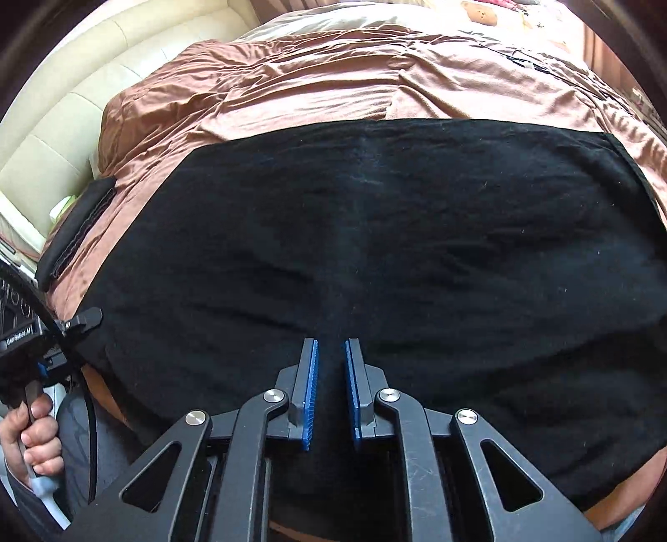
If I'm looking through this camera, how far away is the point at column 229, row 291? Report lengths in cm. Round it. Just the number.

15

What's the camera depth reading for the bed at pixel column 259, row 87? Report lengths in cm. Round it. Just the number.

44

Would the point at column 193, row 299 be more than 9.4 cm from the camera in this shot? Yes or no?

Yes.

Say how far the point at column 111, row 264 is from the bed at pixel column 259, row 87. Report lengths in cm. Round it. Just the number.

47

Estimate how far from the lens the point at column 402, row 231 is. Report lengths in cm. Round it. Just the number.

14

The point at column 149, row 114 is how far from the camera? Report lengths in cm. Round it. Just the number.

40

